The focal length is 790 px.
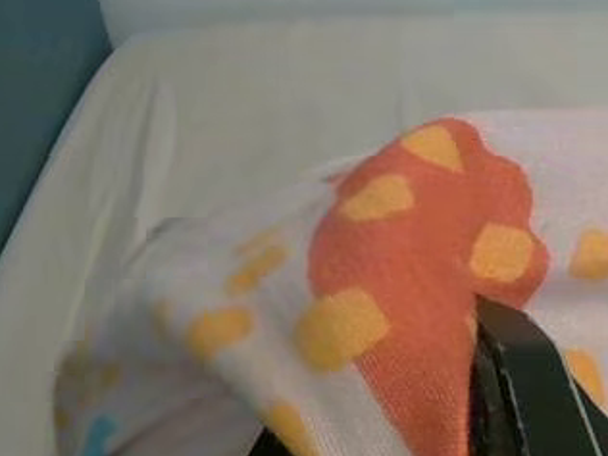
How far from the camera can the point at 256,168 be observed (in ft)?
2.38

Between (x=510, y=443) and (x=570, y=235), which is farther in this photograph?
(x=570, y=235)

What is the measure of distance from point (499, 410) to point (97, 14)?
0.93 metres

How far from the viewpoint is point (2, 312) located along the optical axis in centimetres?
61.9

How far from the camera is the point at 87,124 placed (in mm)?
811

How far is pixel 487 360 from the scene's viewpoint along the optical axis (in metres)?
0.08

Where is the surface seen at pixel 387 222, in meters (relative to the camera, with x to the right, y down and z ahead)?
(0.009, -0.001, 0.087)

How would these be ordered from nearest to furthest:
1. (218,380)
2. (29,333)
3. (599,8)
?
(218,380) → (29,333) → (599,8)

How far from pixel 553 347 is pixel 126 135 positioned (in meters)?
0.74

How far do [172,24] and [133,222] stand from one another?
13.88 inches

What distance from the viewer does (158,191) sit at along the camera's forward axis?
71.5cm

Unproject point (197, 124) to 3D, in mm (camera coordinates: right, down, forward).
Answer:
(-105, -102, 792)

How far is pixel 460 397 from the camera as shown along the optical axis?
0.07m

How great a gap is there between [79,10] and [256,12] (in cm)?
19.8

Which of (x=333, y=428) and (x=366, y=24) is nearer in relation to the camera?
(x=333, y=428)

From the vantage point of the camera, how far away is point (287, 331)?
7.7 centimetres

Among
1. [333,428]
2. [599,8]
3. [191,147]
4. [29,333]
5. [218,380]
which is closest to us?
[333,428]

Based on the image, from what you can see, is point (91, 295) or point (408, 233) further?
point (91, 295)

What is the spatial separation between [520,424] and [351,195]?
1.34 inches

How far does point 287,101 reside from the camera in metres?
0.80

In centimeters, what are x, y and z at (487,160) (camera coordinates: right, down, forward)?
(2.5, -0.9, 10.9)

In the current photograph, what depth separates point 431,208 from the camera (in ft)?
0.31
